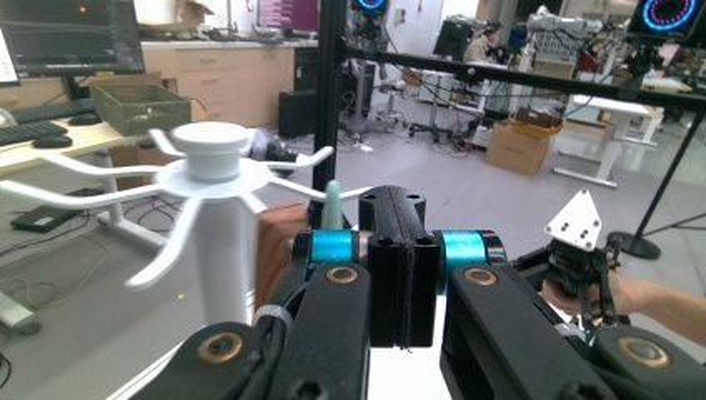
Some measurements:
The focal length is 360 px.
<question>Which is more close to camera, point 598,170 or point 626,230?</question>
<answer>point 626,230</answer>
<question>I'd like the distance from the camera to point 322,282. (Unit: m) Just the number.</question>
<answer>0.07</answer>
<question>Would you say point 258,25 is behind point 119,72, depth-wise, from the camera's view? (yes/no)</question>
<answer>Yes</answer>
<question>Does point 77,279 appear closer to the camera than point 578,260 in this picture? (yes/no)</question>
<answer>No</answer>
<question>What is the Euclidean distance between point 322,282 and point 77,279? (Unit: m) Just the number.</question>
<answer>1.93</answer>
